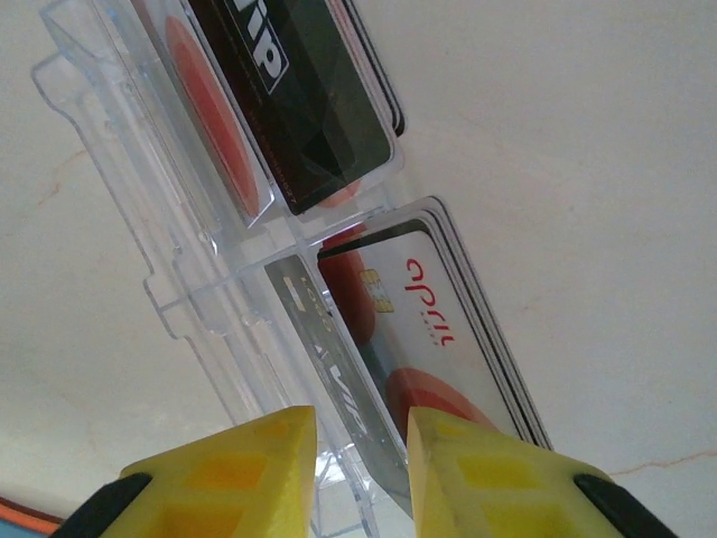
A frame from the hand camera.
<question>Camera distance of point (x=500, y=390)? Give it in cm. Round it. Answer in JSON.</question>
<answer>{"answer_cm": 8}</answer>
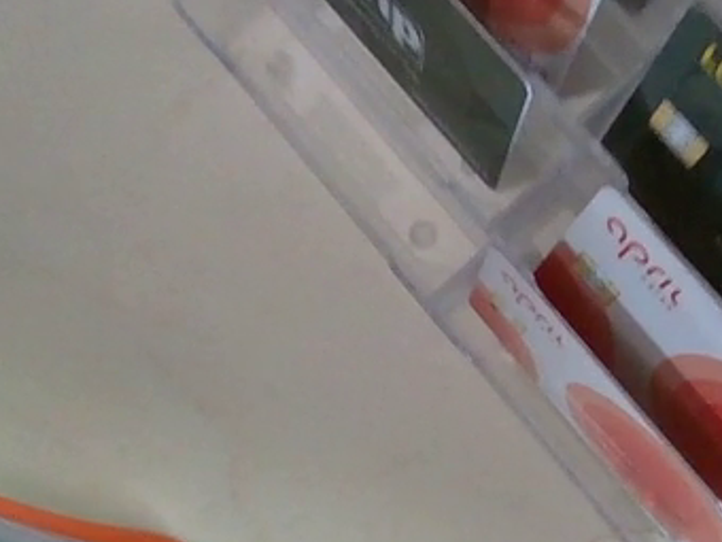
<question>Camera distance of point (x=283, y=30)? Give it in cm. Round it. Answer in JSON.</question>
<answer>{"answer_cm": 24}</answer>
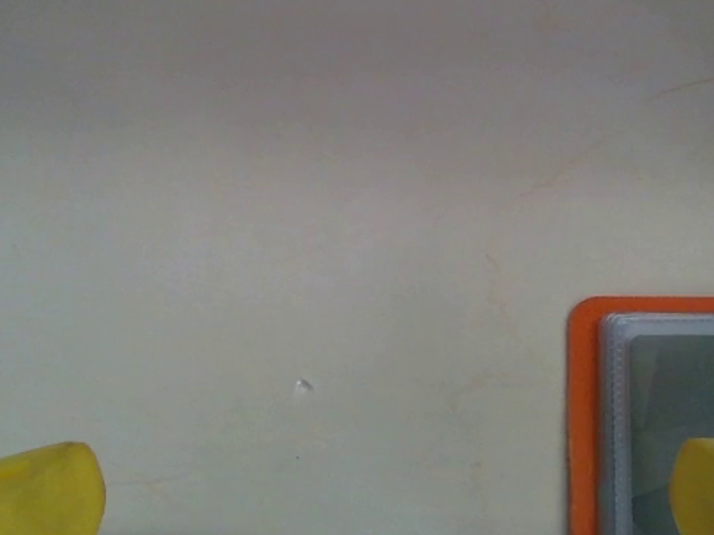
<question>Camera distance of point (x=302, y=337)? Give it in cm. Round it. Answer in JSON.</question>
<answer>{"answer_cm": 15}</answer>
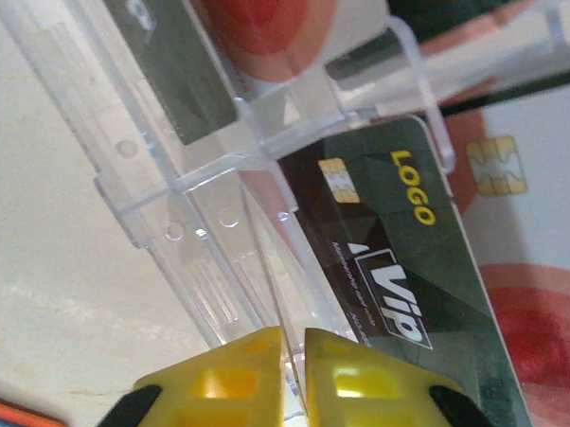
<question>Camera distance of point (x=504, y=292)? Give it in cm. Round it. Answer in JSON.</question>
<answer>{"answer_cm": 8}</answer>
